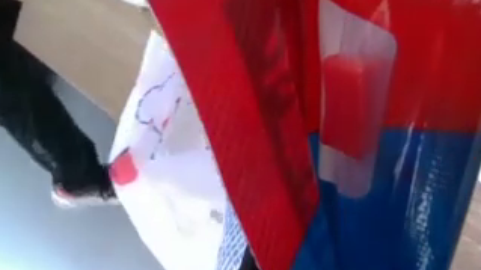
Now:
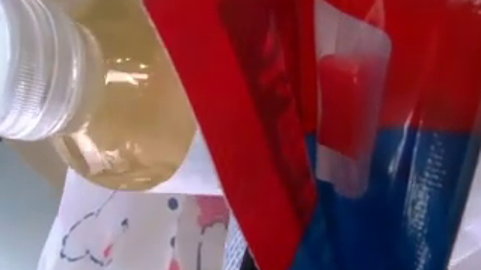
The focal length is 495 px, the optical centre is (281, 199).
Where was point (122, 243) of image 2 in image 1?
[175, 119]
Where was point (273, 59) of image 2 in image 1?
on the gripper
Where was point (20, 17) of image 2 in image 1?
out of view
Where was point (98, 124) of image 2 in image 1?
out of view
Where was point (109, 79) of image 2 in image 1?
out of view
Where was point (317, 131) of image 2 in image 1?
on the gripper
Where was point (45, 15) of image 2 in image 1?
out of view
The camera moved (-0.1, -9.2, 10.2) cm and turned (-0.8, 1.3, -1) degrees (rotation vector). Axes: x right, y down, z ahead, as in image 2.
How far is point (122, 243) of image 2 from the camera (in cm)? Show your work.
In image 1: (175, 119)
Lens distortion: small
Corrected for the turn = (175, 119) rotated by (0.8, -1.3, 1) degrees = (164, 110)
Disparity in y = 110 - 243 = -133 px
Pixels from centre = 110 - 199 = -89 px
Depth = (focal length * move down - pixels from centre * move ahead) / disparity = (495 * (-9.2) - (-89) * 10.2) / (-133) = (-4554 - (-907.8)) / (-133) = -3646.2 / (-133) = 27.4 cm
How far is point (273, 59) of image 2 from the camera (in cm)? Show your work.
In image 1: it moves with the camera, so can't triangulate
Depth ≈ 5.7 cm
